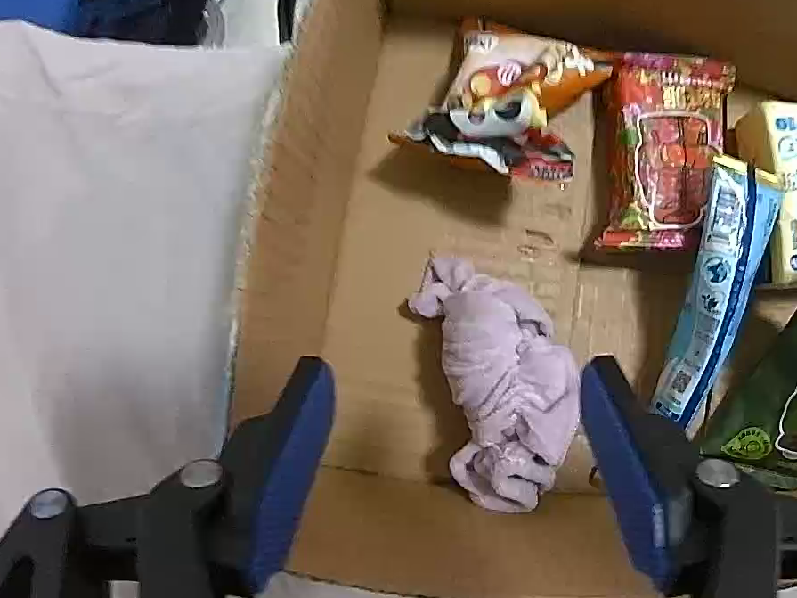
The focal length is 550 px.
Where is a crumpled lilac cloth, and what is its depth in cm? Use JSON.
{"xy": [508, 384], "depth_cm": 19.9}
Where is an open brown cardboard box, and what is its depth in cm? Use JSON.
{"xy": [326, 170], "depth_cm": 21.6}
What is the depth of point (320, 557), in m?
0.139
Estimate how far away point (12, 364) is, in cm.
22.7
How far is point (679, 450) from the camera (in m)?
0.081
